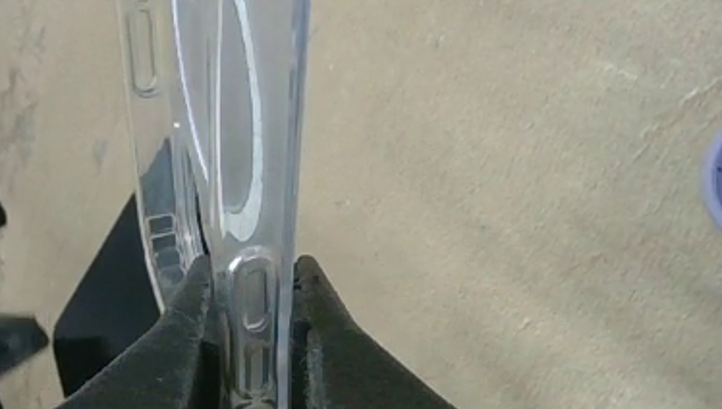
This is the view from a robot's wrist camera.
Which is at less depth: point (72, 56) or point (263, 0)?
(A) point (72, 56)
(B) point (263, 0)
B
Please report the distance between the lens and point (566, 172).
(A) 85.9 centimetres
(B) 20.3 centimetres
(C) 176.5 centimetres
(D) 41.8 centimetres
B
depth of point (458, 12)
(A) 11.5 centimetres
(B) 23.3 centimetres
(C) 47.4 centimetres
B
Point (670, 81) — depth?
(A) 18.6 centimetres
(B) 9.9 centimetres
A
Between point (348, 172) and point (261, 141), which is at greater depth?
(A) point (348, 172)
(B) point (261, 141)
A
